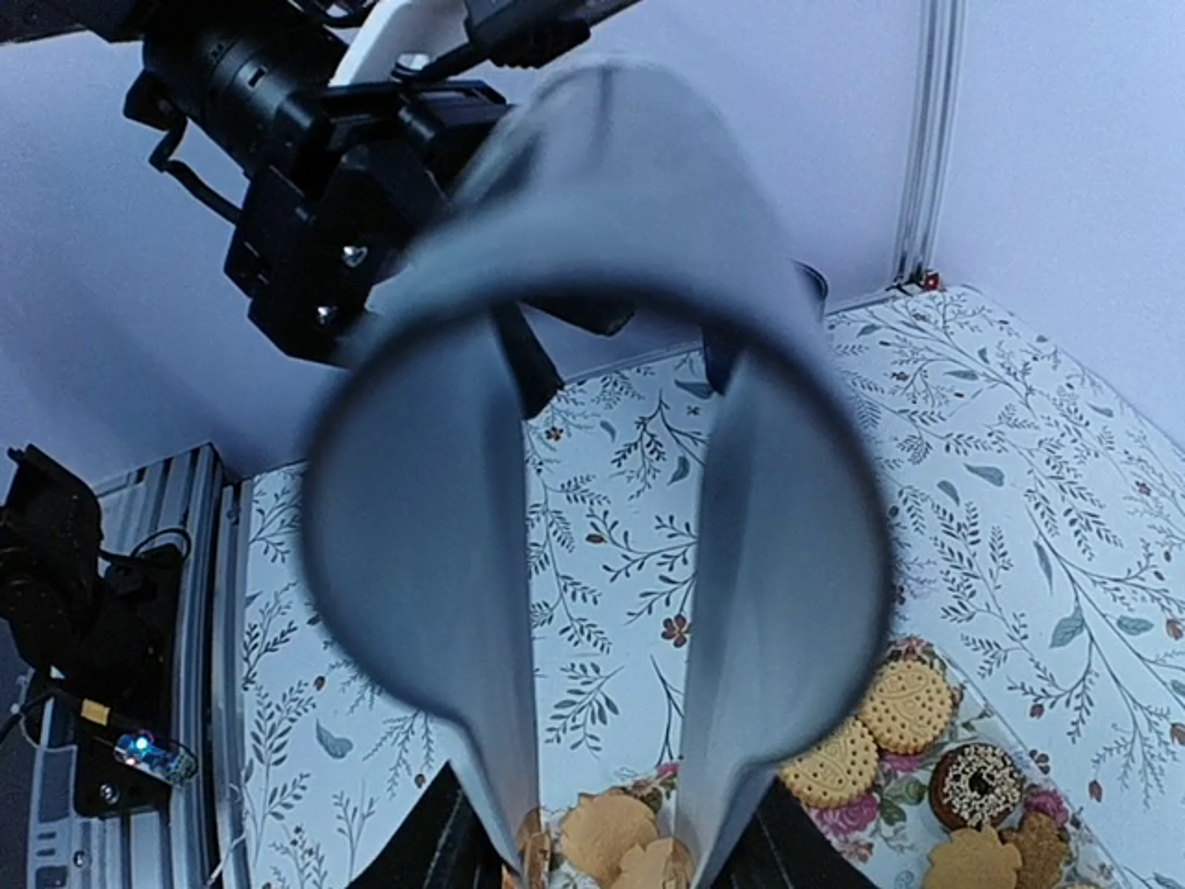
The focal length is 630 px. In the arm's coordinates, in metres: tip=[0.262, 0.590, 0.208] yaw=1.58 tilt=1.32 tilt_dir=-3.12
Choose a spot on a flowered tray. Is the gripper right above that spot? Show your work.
Flowered tray: pixel (885, 832)
Going straight down, the gripper lands: below the picture
Error right in the picture ≈ 0.111 m
Error up in the picture ≈ 0.022 m
Picture right, in the arm's axes = (cos(yaw), sin(yaw)) = (cos(1.58), sin(1.58)) = (-0.009, 1.000)
Picture up, in the arm's axes = (-sin(yaw), cos(yaw)) = (-1.000, -0.009)
Move = error right * picture right + error up * picture up = 0.111 * (-0.009, 1.000) + 0.022 * (-1.000, -0.009) = (-0.023, 0.111) m
New position = tip + move = (0.262, 0.590) + (-0.023, 0.111) = (0.239, 0.701) m
Distance to move = sqrt((-0.023)^2 + 0.111^2) = 0.113 m
Lined up (within 0.02 m)? 0.113 >= 0.02, so no
